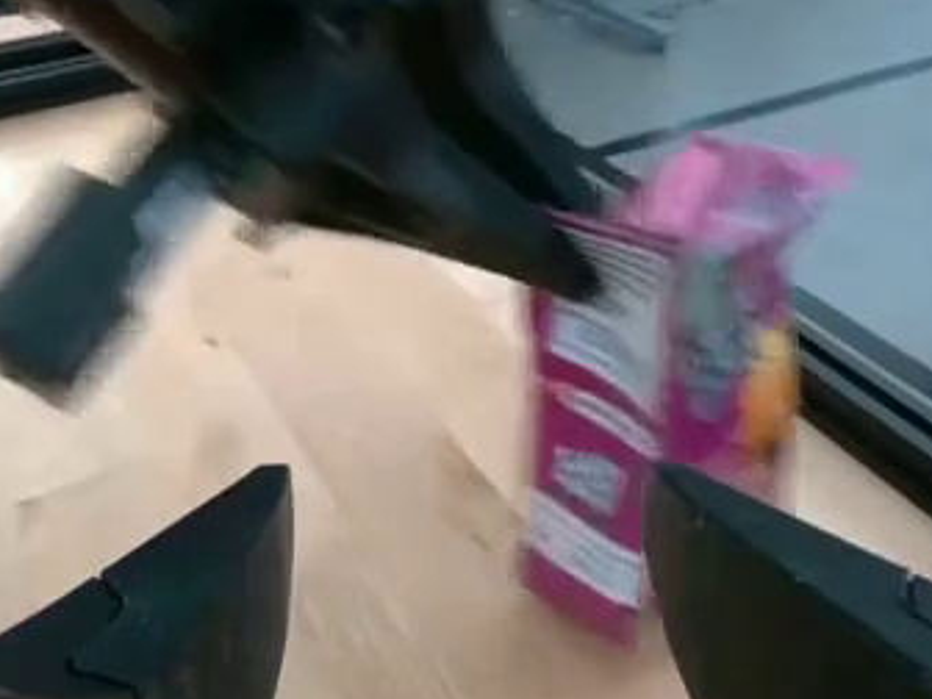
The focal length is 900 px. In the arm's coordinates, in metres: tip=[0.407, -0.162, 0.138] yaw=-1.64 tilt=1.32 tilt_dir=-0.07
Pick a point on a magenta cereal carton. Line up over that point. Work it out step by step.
Magenta cereal carton: pixel (667, 367)
Going straight down, the gripper lands: below the picture
Gap right in the picture ≈ 0.049 m
Gap up in the picture ≈ 0.074 m
Picture right, in the arm's axes = (cos(yaw), sin(yaw)) = (cos(-1.64), sin(-1.64)) = (-0.069, -0.998)
Picture up, in the arm's axes = (-sin(yaw), cos(yaw)) = (0.998, -0.069)
Move = gap right × picture right + gap up × picture up = 0.049 × (-0.069, -0.998) + 0.074 × (0.998, -0.069) = (0.070, -0.054) m
Goal = tip + move = (0.407, -0.162) + (0.070, -0.054) = (0.477, -0.216) m
Distance to move = √(0.070² + (-0.054)²) = 0.088 m
Lined up before the move (within 0.02 m)? 0.088 ≥ 0.02, so no
